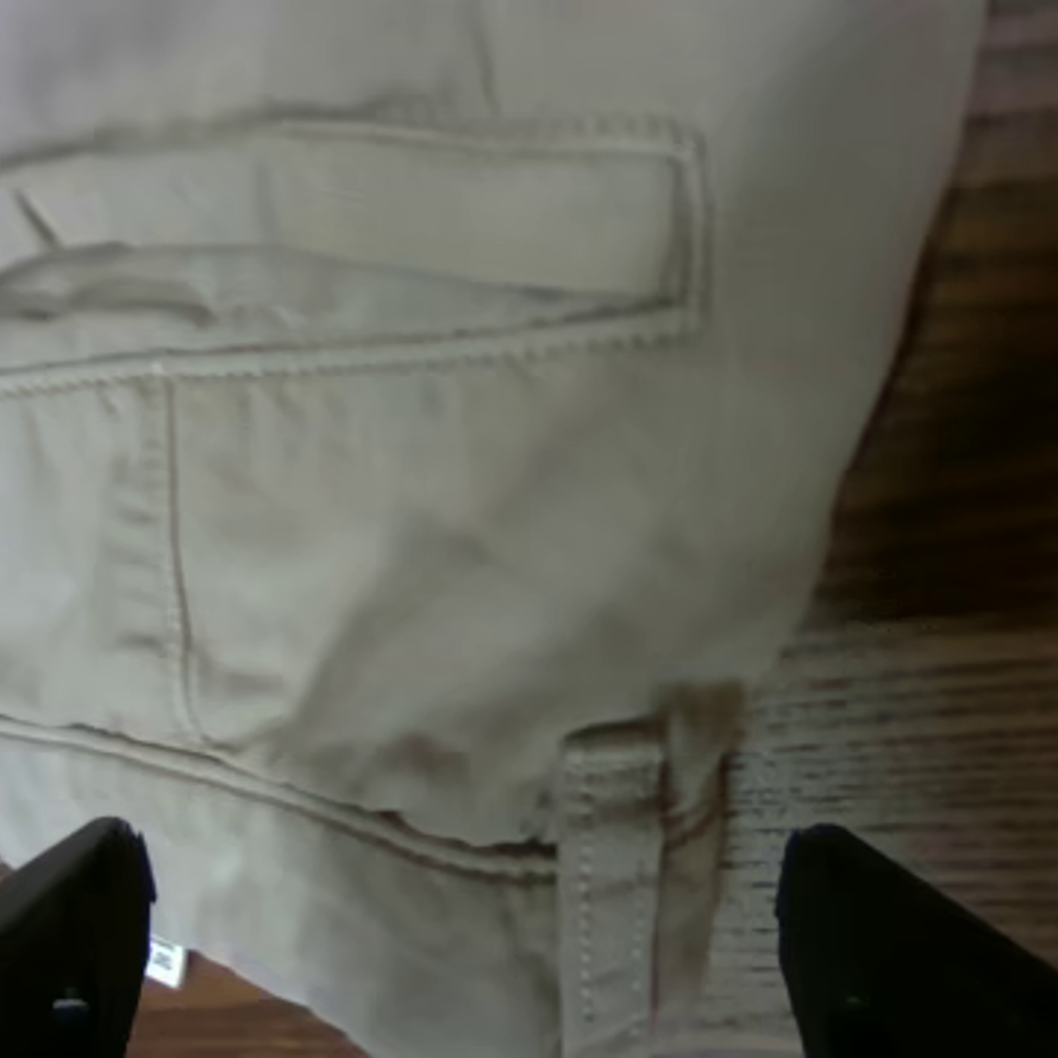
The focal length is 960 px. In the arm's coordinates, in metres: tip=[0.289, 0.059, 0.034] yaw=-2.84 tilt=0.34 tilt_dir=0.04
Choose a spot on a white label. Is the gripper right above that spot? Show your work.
White label: at (171, 959)
Going straight down, the gripper lands at: (549, 699)
Gap right in the picture ≈ -0.073 m
Gap up in the picture ≈ -0.075 m
Picture right, in the arm's axes = (cos(yaw), sin(yaw)) = (cos(-2.84), sin(-2.84)) = (-0.955, -0.297)
Picture up, in the arm's axes = (-sin(yaw), cos(yaw)) = (0.297, -0.955)
Move = gap right × picture right + gap up × picture up = -0.073 × (-0.955, -0.297) + (-0.075) × (0.297, -0.955) = (0.047, 0.093) m
Goal = tip + move = (0.289, 0.059) + (0.047, 0.093) = (0.336, 0.152) m
Distance to move = √(0.047² + 0.093²) = 0.104 m
Lined up (within 0.02 m)? 0.104 ≥ 0.02, so no
